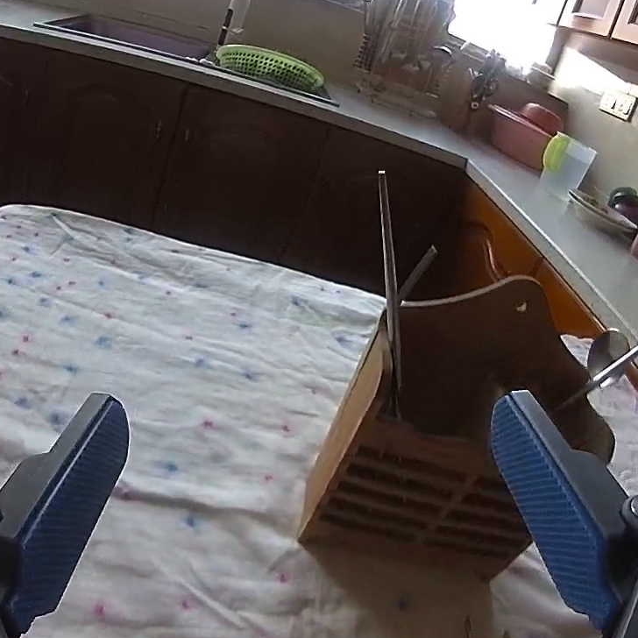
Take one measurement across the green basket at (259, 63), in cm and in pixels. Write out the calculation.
Actual size: about 29.4 cm
Edges: (215, 52), (324, 80)
Size in pixels = sqrt((324 - 215)^2 + (80 - 52)^2) = 113 px
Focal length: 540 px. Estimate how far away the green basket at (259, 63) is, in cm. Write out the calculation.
Depth = focal length * actual size / size in pixels = 540 * 29.4 / 113 = 140.5 cm
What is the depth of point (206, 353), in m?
0.426
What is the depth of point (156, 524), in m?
0.274
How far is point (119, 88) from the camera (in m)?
1.167
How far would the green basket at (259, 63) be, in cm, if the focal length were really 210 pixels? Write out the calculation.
Depth = focal length * actual size / size in pixels = 210 * 29.4 / 113 = 54.6 cm
